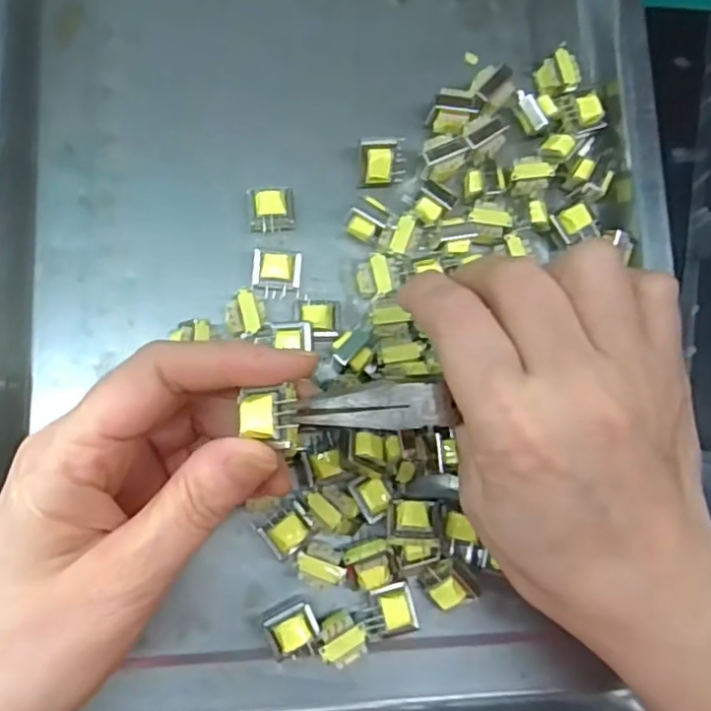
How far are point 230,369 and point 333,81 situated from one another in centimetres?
17.4

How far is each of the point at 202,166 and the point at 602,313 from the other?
18.0cm

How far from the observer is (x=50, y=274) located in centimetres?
25.5

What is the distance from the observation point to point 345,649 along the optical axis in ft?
0.791

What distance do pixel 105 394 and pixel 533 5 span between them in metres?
0.275

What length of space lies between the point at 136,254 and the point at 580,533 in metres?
0.200

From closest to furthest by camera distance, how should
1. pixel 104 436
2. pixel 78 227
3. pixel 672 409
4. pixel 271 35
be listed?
1. pixel 104 436
2. pixel 672 409
3. pixel 78 227
4. pixel 271 35

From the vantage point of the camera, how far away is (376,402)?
18.4 centimetres

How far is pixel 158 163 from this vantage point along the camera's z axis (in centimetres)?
27.3

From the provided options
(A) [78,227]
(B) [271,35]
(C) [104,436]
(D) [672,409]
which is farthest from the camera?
(B) [271,35]

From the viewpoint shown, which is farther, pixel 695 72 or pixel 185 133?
pixel 695 72

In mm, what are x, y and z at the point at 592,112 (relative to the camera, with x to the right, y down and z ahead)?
(106, -109, 288)

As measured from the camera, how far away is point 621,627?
19.4 cm

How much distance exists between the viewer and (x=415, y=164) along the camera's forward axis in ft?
0.940

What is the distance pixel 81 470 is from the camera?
16.3 centimetres

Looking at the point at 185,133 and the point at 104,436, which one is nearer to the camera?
the point at 104,436

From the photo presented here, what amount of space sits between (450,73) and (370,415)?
0.193m

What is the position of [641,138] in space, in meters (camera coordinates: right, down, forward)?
(0.127, -0.097, 0.286)

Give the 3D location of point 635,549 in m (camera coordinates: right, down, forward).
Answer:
(0.079, 0.055, 0.185)

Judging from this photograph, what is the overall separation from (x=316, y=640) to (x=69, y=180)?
0.213 m

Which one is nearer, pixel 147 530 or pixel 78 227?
pixel 147 530

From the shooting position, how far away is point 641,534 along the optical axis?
0.186 metres

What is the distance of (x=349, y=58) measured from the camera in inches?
11.45
